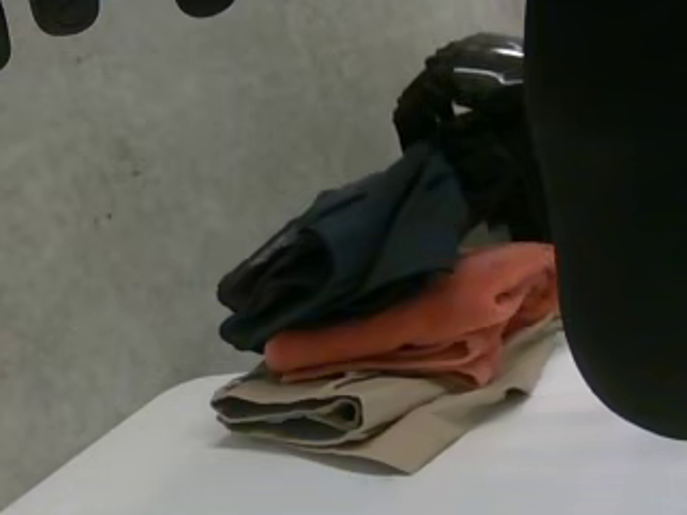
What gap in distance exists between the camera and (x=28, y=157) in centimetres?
84.0

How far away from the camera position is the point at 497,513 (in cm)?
49.2

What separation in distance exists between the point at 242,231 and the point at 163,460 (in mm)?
453

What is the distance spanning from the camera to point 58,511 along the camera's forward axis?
0.688 m

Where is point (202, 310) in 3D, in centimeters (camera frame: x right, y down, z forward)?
(-17.7, 6.7, 103.3)

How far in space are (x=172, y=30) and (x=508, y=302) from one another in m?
0.645

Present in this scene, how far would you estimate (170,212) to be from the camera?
101.2cm

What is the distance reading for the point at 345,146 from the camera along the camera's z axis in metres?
1.400

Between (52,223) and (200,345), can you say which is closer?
(52,223)

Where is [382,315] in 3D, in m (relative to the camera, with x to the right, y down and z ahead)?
(0.026, 0.042, 0.613)

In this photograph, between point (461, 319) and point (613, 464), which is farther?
point (461, 319)

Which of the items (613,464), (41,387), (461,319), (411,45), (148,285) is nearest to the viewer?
(613,464)

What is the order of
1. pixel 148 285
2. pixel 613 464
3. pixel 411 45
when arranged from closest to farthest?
pixel 613 464 → pixel 148 285 → pixel 411 45

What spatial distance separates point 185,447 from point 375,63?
97.9 cm

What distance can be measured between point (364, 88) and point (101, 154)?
0.669 meters

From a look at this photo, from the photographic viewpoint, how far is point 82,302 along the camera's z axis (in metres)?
0.869

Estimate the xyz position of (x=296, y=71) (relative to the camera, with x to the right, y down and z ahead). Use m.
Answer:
(-0.075, -0.284, 1.306)

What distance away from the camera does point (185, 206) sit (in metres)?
1.037

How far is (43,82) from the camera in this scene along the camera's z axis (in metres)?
0.875

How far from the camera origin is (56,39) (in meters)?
0.901

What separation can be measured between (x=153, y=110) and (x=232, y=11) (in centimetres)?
24.9

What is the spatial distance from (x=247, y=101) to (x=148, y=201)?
0.892ft

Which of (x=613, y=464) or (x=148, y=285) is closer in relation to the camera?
(x=613, y=464)
